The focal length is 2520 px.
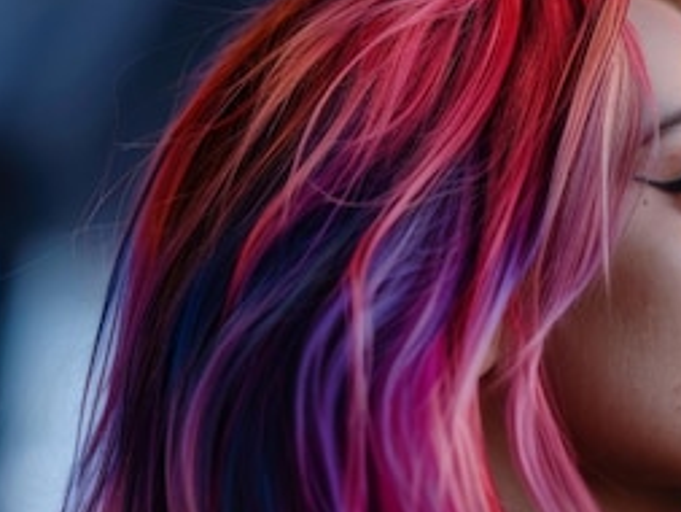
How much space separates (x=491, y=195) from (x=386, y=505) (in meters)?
0.18

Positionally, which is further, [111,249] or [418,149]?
[111,249]

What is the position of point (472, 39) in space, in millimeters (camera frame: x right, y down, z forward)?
(73, -119, 1393)

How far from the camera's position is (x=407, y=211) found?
4.29 feet

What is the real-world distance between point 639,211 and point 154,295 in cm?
27

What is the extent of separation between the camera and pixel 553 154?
135 cm

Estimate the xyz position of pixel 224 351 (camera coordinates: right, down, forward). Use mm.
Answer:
(-59, 49, 1292)

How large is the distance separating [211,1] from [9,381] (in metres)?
2.02

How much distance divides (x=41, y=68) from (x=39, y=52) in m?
0.10

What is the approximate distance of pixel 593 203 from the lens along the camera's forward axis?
1.34 meters

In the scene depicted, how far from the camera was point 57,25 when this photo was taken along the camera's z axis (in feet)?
18.5

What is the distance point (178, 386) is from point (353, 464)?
0.46 ft

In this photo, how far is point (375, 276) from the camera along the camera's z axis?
1279 millimetres

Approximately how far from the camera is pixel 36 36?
5.76 m

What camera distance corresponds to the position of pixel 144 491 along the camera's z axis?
4.50 ft

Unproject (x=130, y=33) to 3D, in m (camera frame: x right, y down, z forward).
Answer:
(-0.43, -0.46, 5.22)

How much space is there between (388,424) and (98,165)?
401 centimetres

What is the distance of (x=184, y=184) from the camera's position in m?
1.43

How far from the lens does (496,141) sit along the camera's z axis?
1350mm

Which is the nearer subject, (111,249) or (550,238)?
(550,238)
